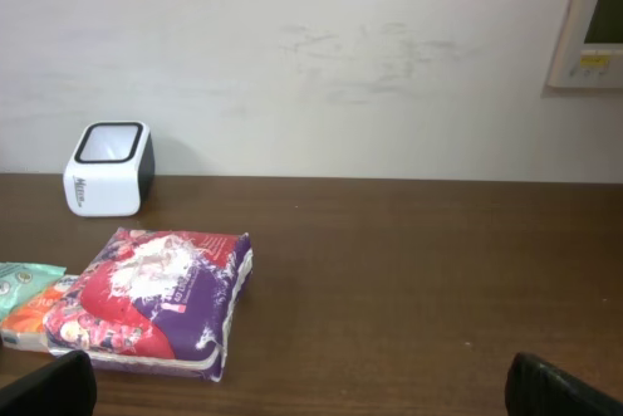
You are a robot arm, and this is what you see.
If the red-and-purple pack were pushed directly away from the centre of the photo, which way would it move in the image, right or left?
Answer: left
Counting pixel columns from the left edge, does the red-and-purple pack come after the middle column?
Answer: no
